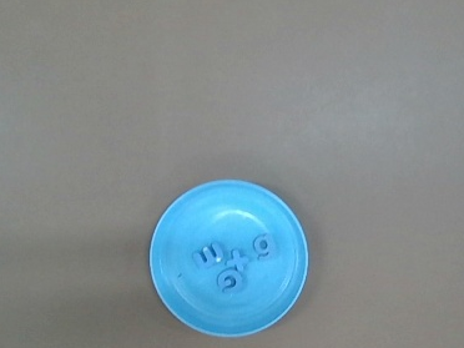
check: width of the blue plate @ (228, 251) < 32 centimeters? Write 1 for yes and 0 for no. 1
